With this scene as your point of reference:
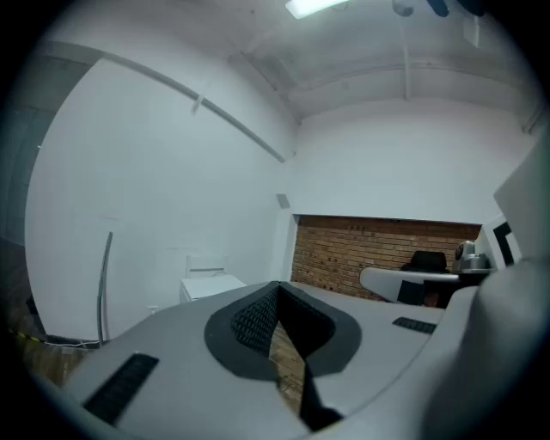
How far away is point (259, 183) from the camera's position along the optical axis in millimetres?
1388

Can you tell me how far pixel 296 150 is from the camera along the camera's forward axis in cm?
175.8

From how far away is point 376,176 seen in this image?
1.107m

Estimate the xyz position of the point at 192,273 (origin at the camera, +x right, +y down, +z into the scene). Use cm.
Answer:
(-64.7, 43.3, 86.5)

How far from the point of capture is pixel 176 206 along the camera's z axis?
0.788 meters

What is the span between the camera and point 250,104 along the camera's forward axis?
1.095m

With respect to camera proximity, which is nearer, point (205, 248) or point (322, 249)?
point (205, 248)

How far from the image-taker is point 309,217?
1.671m

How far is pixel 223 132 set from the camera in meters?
1.003

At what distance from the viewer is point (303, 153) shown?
5.490 feet

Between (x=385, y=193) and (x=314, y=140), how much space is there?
3.737 ft

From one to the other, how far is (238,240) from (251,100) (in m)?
1.479

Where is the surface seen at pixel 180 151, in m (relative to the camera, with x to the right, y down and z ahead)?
(-0.699, -0.487, 0.757)

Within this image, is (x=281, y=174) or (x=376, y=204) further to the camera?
(x=281, y=174)

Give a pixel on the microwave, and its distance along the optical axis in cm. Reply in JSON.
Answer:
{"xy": [210, 289], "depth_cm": 75.3}

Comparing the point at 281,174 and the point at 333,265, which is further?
the point at 281,174

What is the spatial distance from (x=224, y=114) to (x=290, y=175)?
102.2cm

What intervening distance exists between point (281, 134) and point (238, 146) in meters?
0.697
